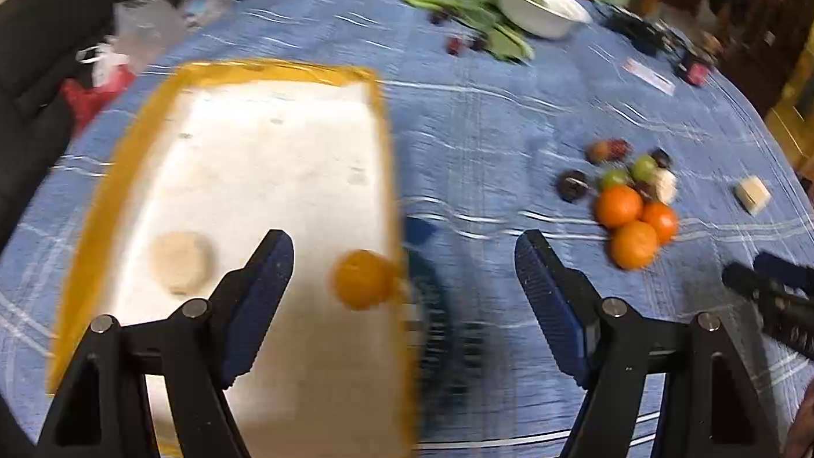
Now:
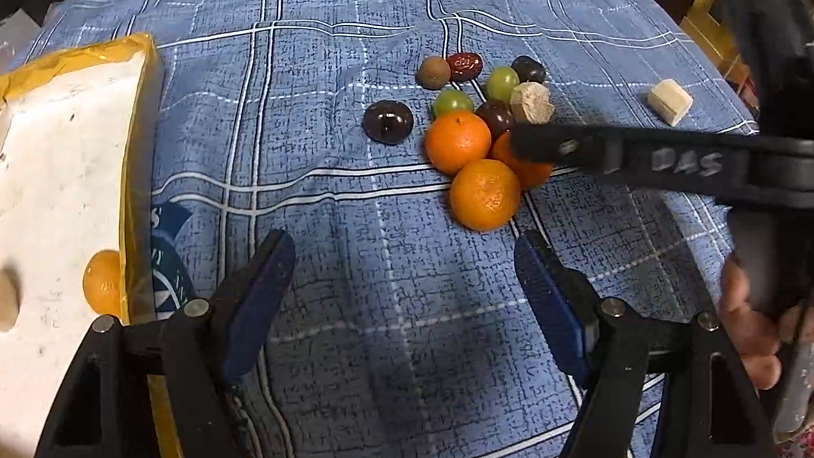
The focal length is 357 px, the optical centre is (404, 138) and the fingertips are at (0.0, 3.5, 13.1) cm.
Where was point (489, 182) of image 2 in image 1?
[643, 238]
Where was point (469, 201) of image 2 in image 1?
[627, 249]
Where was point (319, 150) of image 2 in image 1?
[525, 198]
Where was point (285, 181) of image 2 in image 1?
[502, 217]
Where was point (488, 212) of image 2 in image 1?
[639, 258]
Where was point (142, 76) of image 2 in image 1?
[372, 108]
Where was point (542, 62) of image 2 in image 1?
[669, 154]
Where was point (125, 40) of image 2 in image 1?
[347, 68]
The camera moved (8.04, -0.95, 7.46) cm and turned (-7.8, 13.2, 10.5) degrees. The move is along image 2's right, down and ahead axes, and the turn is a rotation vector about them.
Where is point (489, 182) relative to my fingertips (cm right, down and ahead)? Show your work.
In image 1: (643, 238)
Lens distortion: too large to triangulate
Estimated depth ~ 16.2 cm
Right of the camera = (x - centre x) * depth / focal length = (489 - 404) * 16.2 / 357 = 3.9 cm
Down from the camera = (y - centre y) * depth / focal length = (182 - 138) * 16.2 / 357 = 2.0 cm
Offset = (right, down, depth) - fingertips = (3.9, 2.0, 16.2) - (0.0, 3.5, 13.1) = (3.9, -1.5, 3.1) cm
Between the fingers? no
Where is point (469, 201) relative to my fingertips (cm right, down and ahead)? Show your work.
In image 1: (627, 249)
Lens distortion: too large to triangulate
Estimated depth ~ 16.1 cm
Right of the camera = (x - centre x) * depth / focal length = (469 - 404) * 16.1 / 357 = 2.9 cm
Down from the camera = (y - centre y) * depth / focal length = (201 - 138) * 16.1 / 357 = 2.8 cm
Offset = (right, down, depth) - fingertips = (2.9, 2.8, 16.1) - (0.0, 3.5, 13.1) = (2.9, -0.7, 3.0) cm
Between the fingers? no
